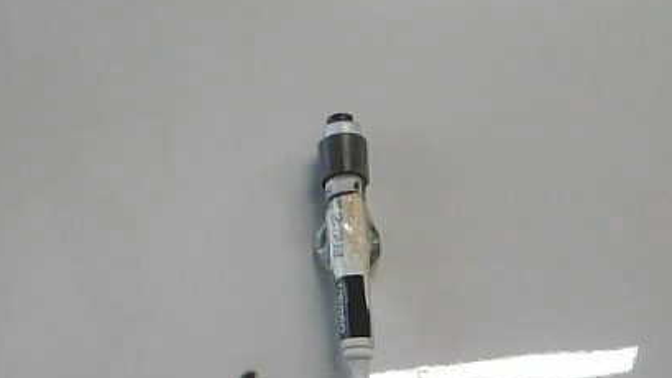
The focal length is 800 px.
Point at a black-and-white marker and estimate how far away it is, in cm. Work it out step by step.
Location: (349, 260)
Opposite edges: (348, 114), (348, 367)
Size in pixels = 367 - 114 = 253 px
Physical size ≈ 11.6 cm
Depth = focal length * physical size / size in pixels = 800 * 11.6 / 253 = 36.7 cm
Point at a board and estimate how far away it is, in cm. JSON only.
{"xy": [32, 222], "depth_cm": 40.2}
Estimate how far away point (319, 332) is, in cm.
37.7
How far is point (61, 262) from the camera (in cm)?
39.6
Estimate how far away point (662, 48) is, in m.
0.39
